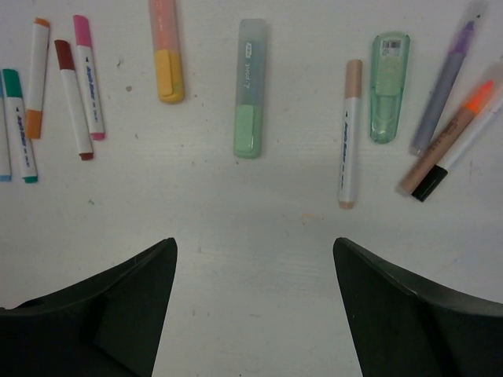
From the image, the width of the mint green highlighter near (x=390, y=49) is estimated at 0.025 meters.
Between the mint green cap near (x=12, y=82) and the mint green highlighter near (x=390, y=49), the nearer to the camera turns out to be the mint green highlighter.
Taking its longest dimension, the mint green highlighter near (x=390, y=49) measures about 0.087 meters.
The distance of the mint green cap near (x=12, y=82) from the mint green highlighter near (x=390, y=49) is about 0.374 meters.
